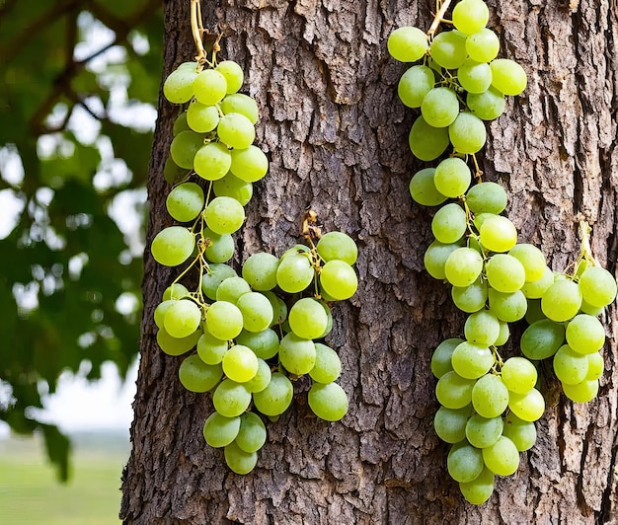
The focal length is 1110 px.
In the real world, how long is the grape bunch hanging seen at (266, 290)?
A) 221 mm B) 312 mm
A) 221 mm

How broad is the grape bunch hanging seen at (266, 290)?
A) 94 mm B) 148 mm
A) 94 mm

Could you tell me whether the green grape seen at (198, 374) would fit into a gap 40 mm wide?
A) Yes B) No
A) Yes

